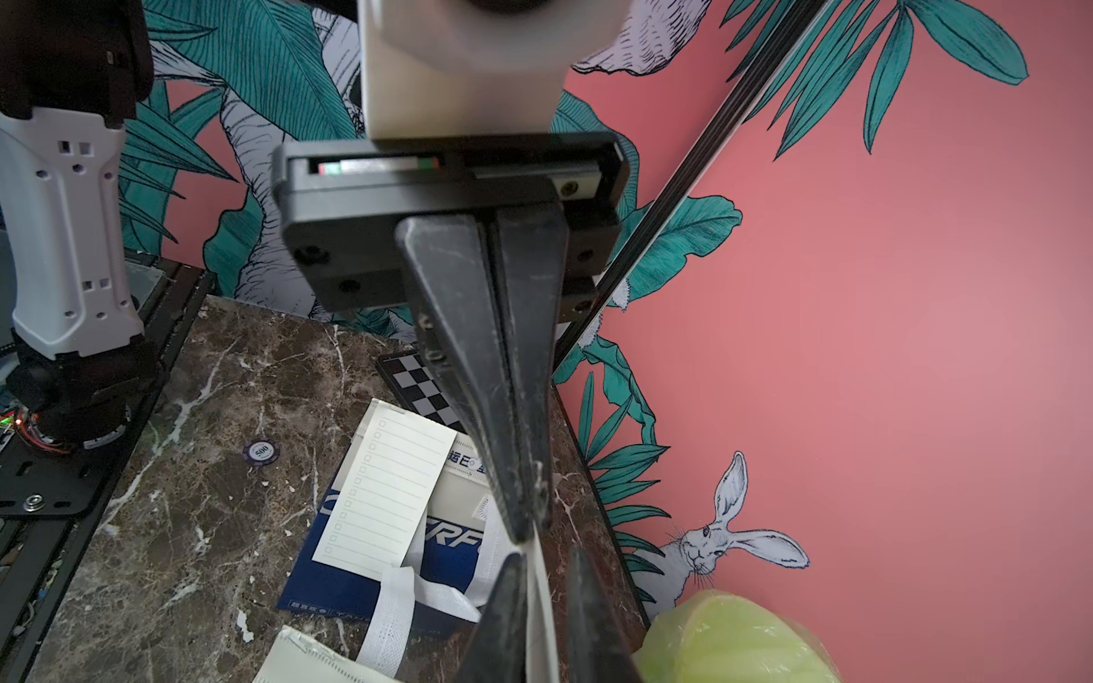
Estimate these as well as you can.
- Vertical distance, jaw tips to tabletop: 444 millimeters
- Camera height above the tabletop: 525 millimeters
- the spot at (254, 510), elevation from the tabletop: 0 millimeters
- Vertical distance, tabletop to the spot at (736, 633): 260 millimeters
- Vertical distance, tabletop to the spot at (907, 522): 400 millimeters
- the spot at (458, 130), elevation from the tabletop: 500 millimeters
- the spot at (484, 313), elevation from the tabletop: 476 millimeters
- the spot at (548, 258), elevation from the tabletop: 492 millimeters
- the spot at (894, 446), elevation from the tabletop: 448 millimeters
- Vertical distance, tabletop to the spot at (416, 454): 247 millimeters
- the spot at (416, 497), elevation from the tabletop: 221 millimeters
